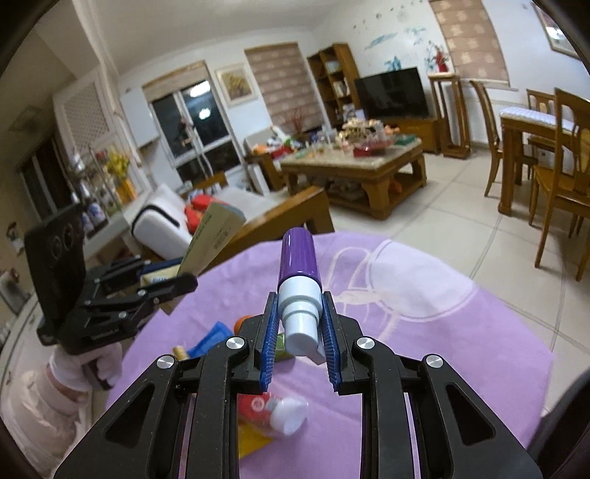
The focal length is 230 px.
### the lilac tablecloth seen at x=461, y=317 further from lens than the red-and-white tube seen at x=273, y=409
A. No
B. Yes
B

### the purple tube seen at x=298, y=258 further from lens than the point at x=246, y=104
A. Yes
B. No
B

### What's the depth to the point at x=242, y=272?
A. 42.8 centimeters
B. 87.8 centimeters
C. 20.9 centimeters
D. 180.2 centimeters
A

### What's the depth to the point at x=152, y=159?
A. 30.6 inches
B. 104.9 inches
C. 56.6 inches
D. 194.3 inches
B

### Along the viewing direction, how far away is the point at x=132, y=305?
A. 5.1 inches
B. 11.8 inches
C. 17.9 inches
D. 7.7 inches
A

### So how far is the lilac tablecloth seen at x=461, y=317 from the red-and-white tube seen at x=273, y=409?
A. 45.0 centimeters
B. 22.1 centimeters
B

